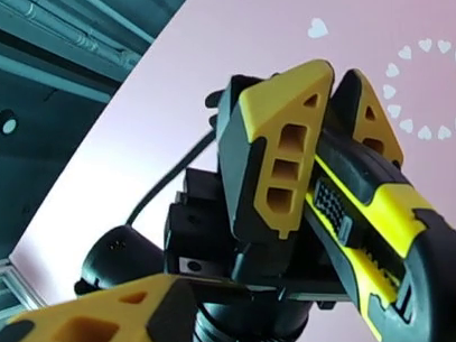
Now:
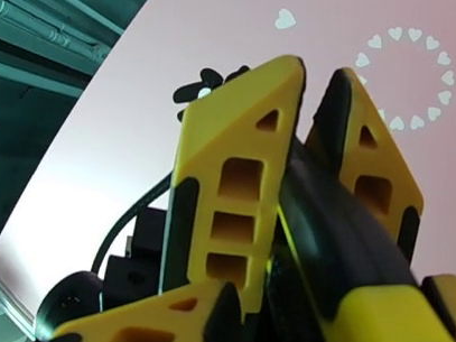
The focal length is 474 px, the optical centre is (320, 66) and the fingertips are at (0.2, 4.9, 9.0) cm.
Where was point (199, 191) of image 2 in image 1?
[267, 145]
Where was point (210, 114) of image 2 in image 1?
[270, 96]
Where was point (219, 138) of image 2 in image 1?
[281, 110]
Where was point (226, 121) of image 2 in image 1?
[285, 100]
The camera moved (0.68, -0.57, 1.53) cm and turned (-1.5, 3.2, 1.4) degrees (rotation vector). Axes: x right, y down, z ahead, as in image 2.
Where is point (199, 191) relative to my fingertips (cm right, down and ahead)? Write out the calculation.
In image 1: (267, 145)
Lens distortion: too large to triangulate
Depth by eye ≈ 10.0 cm
Right of the camera ≈ -2.7 cm
Down from the camera ≈ 2.8 cm
From the fingertips = (right, down, depth) − fingertips = (-2.7, 2.8, 10.0) − (0.2, 4.9, 9.0) = (-2.9, -2.1, 1.0) cm
Is that point where the fingertips would close? no
